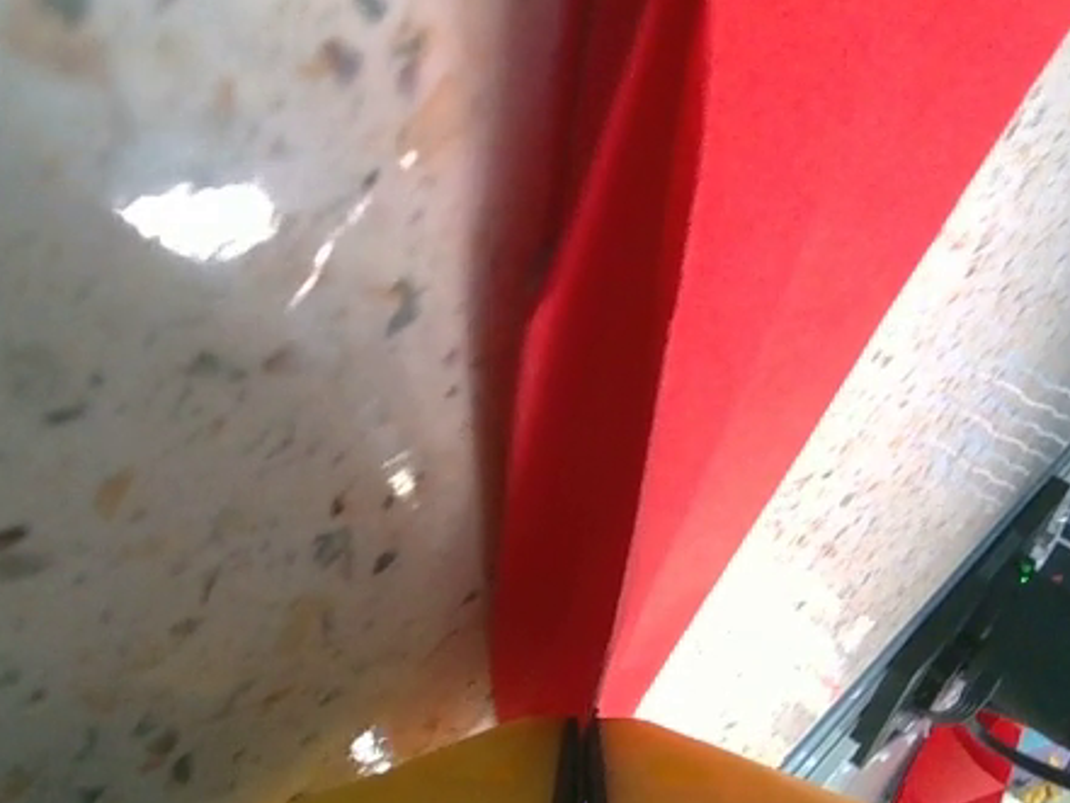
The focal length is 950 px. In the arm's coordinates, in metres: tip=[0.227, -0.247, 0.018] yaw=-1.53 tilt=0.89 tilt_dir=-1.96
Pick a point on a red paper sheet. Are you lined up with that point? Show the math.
Red paper sheet: at (828, 18)
Spot straight below the gripper: (504, 696)
Offset right in the image ≈ 0.037 m
Offset up in the image ≈ 0.060 m
Image right, in the arm's axes = (cos(yaw), sin(yaw)) = (cos(-1.53), sin(-1.53)) = (0.041, -0.999)
Image up, in the arm's axes = (-sin(yaw), cos(yaw)) = (0.999, 0.041)
Move = offset right × image right + offset up × image up = 0.037 × (0.041, -0.999) + 0.060 × (0.999, 0.041) = (0.061, -0.035) m
Target = tip + move = (0.227, -0.247) + (0.061, -0.035) = (0.288, -0.282) m
Distance to move = √(0.061² + (-0.035)²) = 0.070 m
Lined up (within 0.02 m)? 0.070 ≥ 0.02, so no
